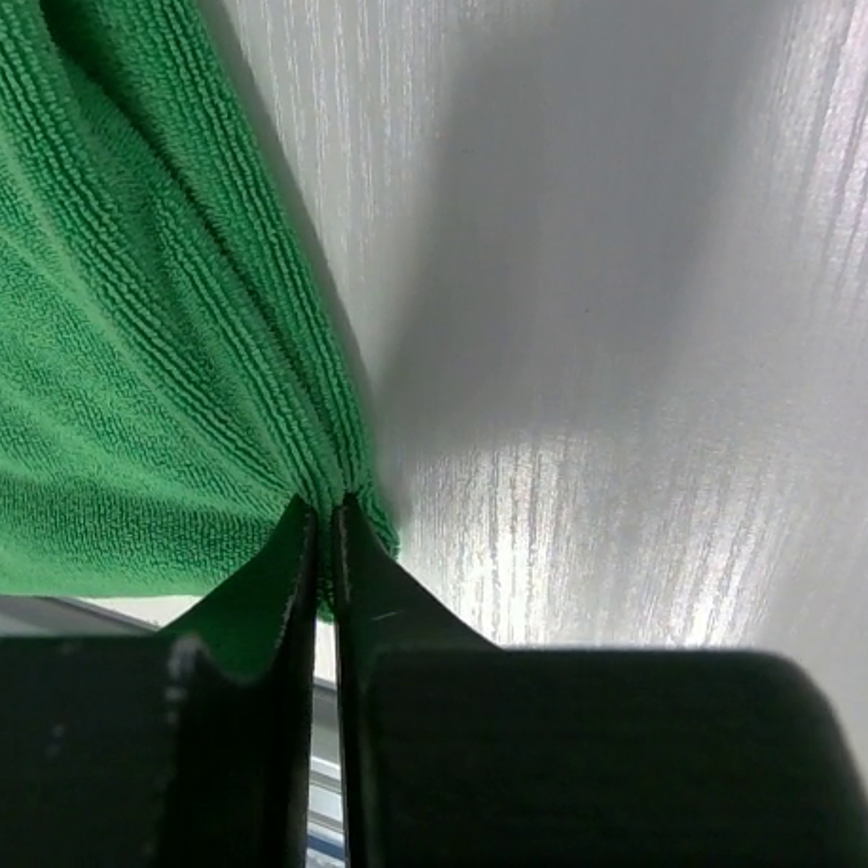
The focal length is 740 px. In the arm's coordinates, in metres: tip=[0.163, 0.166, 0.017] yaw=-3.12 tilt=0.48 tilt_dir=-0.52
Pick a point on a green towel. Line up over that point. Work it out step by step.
Green towel: at (18, 279)
Where the gripper would land: (341, 485)
Offset right in the image ≈ -0.057 m
Offset up in the image ≈ 0.044 m
Image right, in the arm's axes = (cos(yaw), sin(yaw)) = (cos(-3.12), sin(-3.12)) = (-1.000, -0.022)
Image up, in the arm's axes = (-sin(yaw), cos(yaw)) = (0.022, -1.000)
Move = offset right * image right + offset up * image up = -0.057 * (-1.000, -0.022) + 0.044 * (0.022, -1.000) = (0.058, -0.043) m
Target = tip + move = (0.163, 0.166) + (0.058, -0.043) = (0.221, 0.123) m
Distance to move = sqrt(0.058^2 + (-0.043)^2) = 0.072 m
Lined up to begin with (within 0.02 m)? 0.072 >= 0.02, so no
